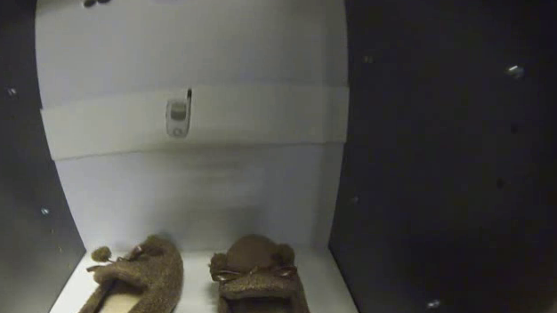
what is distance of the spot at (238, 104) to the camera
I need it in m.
0.300
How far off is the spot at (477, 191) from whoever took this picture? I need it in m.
0.132
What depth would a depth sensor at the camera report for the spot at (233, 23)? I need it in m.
0.269
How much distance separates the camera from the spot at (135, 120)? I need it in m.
0.288
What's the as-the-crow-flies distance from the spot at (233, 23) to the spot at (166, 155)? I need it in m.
0.180
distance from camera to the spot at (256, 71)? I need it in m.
0.292
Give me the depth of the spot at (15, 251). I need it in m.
0.185
